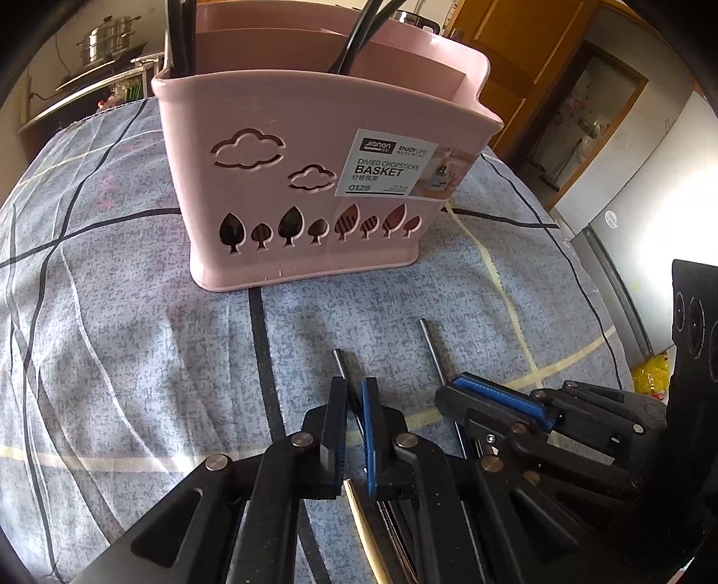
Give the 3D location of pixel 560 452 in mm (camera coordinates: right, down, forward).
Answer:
(78, 53, 74)

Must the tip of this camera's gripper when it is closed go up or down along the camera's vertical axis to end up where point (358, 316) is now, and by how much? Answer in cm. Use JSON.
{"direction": "up", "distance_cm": 3.4}

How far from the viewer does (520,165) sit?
2453 mm

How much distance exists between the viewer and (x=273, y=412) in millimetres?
113

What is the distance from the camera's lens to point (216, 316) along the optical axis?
124 millimetres

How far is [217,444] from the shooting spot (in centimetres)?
9.8

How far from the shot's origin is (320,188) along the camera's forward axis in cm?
10.6

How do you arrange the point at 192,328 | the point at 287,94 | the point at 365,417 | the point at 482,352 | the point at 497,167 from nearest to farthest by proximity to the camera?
the point at 287,94, the point at 365,417, the point at 192,328, the point at 482,352, the point at 497,167

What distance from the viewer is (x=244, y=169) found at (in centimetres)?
8.5

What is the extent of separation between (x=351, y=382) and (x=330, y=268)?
64 mm

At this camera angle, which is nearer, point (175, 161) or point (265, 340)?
point (175, 161)

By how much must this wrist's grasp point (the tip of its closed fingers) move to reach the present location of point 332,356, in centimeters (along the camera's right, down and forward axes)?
(-1.1, -1.4, 0.1)

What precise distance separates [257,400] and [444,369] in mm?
99

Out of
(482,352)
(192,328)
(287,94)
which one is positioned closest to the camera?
(287,94)

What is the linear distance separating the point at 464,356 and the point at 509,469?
9.8 centimetres

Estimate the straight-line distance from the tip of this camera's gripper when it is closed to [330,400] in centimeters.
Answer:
3.2

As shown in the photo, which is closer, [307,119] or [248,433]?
[307,119]

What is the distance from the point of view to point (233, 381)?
114mm

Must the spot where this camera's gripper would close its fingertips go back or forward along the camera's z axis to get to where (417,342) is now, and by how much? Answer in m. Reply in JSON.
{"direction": "forward", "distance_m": 0.020}

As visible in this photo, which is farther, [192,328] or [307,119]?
[192,328]

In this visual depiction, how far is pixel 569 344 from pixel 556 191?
3930mm

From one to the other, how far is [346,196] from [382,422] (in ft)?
0.31

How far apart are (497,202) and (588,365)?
7.81 inches

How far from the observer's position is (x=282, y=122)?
0.07m

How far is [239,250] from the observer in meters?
0.12

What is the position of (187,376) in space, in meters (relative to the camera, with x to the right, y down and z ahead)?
(-0.077, 0.028, 0.107)

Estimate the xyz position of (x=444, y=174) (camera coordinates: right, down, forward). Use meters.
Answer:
(0.043, -0.068, 0.117)
